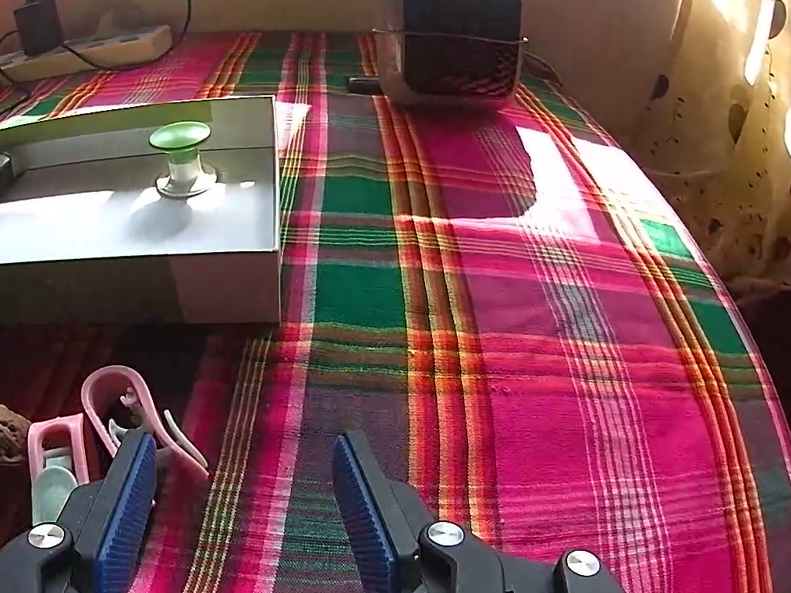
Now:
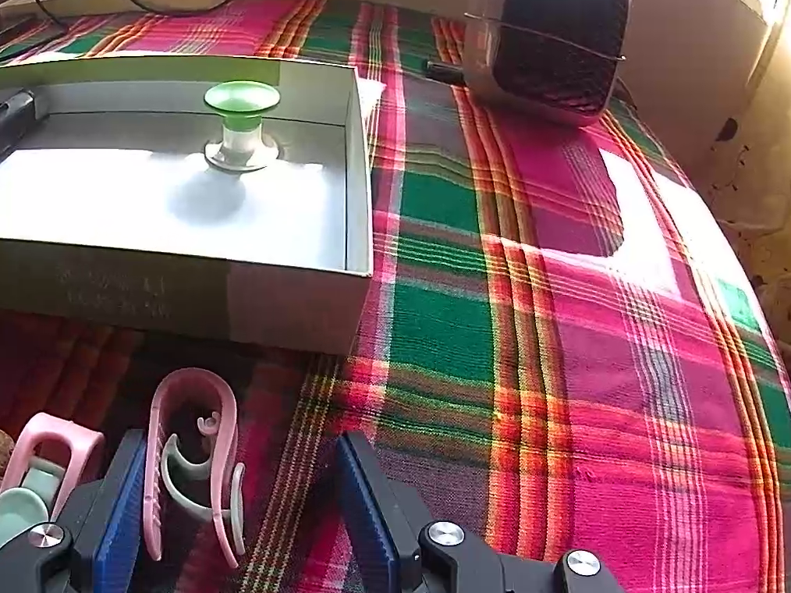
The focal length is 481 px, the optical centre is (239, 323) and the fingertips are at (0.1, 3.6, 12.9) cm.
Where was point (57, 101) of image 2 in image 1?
[29, 158]
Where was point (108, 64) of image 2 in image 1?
[68, 122]
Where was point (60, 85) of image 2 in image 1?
[30, 145]
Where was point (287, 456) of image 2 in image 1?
[235, 402]
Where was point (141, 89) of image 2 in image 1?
[98, 140]
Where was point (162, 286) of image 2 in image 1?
[125, 286]
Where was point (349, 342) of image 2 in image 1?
[279, 312]
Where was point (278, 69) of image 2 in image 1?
[210, 106]
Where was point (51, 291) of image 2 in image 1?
[41, 303]
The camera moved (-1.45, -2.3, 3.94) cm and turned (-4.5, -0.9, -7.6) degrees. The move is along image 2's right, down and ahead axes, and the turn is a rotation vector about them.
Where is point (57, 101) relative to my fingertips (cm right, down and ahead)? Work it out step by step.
Match in image 1: (29, 158)
Lens distortion: too large to triangulate
Estimated depth ≈ 24.5 cm
Right of the camera ≈ -10.6 cm
Down from the camera ≈ -13.0 cm
From the fingertips = (right, down, depth) - fingertips = (-10.6, -13.0, 24.5) - (0.1, 3.6, 12.9) = (-10.7, -16.6, 11.6) cm
Would closing now pinch that exact spot? no
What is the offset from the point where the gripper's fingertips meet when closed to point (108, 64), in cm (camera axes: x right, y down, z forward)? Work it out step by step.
Match in image 1: (68, 122)
Lens distortion: too large to triangulate
Estimated depth ≈ 22.6 cm
Right of the camera ≈ -7.1 cm
Down from the camera ≈ -14.0 cm
From the fingertips = (right, down, depth) - fingertips = (-7.1, -14.0, 22.6) - (0.1, 3.6, 12.9) = (-7.2, -17.6, 9.7) cm
Would closing now pinch that exact spot? no
